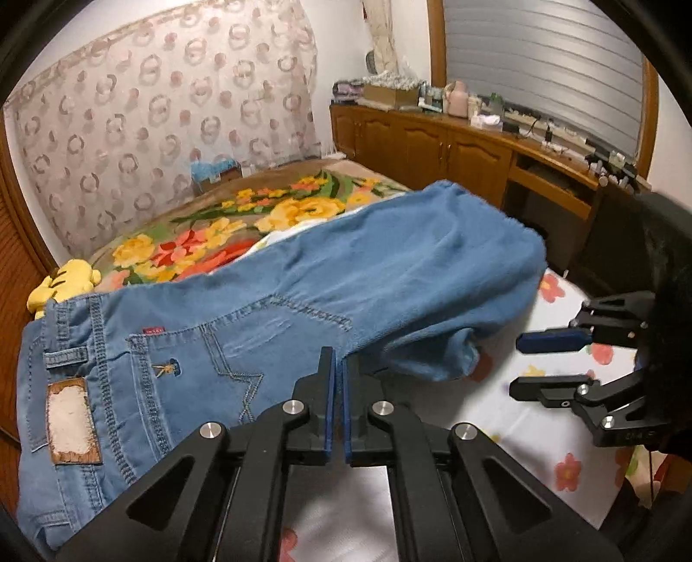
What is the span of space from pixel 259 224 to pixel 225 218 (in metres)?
0.18

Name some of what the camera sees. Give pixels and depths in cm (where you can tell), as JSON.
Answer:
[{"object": "floral blanket", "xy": [208, 234], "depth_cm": 86.7}, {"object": "yellow plush toy", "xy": [65, 281]}, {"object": "wooden cabinet", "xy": [454, 147], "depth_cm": 110.9}]

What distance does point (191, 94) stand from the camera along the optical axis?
1138 mm

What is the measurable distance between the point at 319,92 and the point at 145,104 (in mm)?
1236

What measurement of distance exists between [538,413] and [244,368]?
0.783 feet

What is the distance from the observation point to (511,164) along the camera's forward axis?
917mm

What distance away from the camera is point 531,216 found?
1.14 metres

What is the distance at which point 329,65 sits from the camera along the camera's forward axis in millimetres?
1471

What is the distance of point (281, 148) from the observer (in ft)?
5.60

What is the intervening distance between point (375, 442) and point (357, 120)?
1.93 meters

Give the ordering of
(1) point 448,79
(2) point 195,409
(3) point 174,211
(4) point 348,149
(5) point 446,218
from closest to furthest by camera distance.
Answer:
(2) point 195,409
(5) point 446,218
(3) point 174,211
(1) point 448,79
(4) point 348,149

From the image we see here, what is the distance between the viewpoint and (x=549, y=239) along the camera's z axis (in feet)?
3.61

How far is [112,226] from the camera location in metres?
1.29

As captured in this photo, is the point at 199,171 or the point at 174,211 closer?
the point at 174,211

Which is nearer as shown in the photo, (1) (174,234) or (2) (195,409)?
(2) (195,409)

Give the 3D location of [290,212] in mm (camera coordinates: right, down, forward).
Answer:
(-173, -280, 915)

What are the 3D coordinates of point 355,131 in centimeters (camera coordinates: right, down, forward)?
(11.2, -111.9, 163.5)

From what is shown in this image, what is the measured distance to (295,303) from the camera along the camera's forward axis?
220 millimetres
